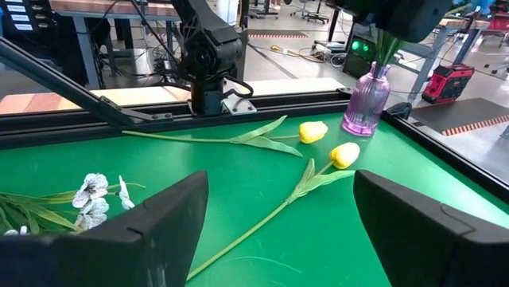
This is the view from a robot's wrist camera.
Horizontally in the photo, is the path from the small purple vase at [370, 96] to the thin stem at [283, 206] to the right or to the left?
left

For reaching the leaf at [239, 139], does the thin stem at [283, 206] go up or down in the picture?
up

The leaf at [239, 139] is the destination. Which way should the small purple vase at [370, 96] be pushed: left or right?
left

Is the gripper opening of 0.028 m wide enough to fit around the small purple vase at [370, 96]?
no

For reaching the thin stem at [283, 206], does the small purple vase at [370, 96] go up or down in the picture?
down

